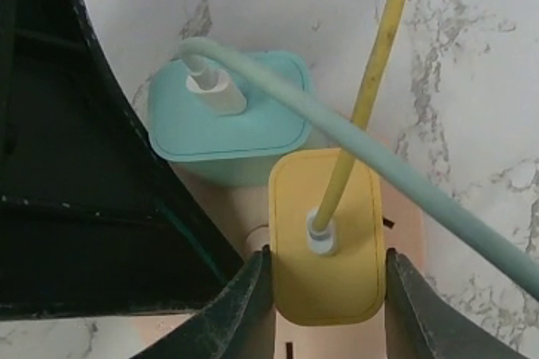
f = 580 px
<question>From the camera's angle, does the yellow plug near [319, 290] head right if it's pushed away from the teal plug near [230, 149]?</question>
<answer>yes</answer>
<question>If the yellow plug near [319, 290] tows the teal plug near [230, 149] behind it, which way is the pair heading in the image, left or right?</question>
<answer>right</answer>
